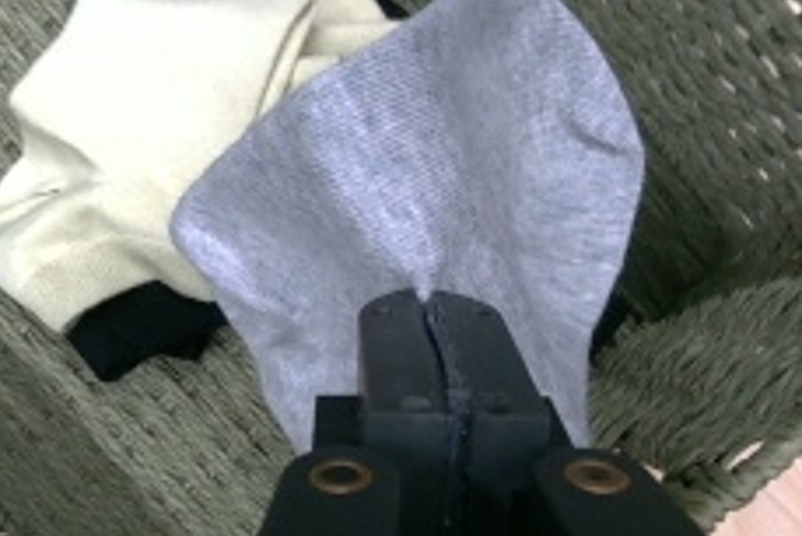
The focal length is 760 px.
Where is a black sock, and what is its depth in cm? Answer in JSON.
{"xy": [131, 324], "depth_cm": 23.1}
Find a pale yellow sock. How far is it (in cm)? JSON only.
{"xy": [124, 113], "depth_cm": 22.2}
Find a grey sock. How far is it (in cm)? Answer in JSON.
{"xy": [457, 166], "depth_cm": 13.9}
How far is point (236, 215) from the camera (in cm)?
15.5
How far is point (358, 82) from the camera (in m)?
0.130
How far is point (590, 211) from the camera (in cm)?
14.6
